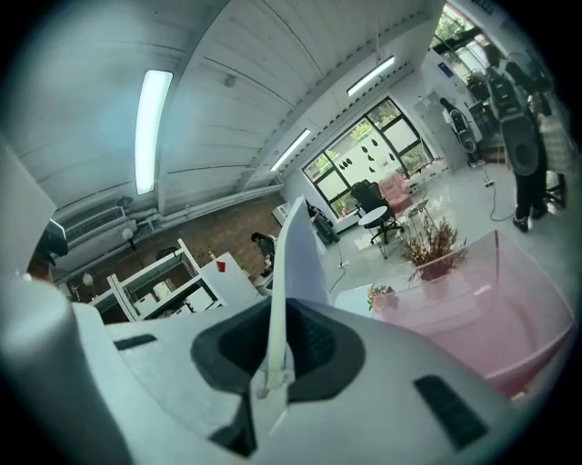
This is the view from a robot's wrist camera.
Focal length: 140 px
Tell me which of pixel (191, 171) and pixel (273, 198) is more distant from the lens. pixel (273, 198)
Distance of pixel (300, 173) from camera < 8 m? Yes.
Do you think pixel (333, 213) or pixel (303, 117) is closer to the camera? pixel (303, 117)
